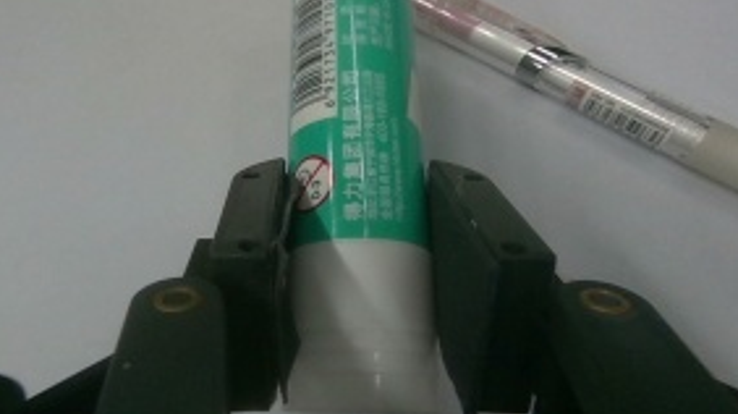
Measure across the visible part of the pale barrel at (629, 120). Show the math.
True size ≈ 1.1 cm
Edge pixels: (622, 135), (643, 93)
Size in the image = √((643 − 622)² + (135 − 93)²) = 47 px
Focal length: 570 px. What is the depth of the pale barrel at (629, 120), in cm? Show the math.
Depth = focal length × true size / size in the image = 570 × 1.1 / 47 = 13.3 cm
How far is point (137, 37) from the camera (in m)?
0.181
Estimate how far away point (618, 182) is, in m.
0.135
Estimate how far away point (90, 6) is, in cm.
19.0
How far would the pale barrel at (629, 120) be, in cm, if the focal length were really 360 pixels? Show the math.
Depth = focal length × true size / size in the image = 360 × 1.1 / 47 = 8.4 cm
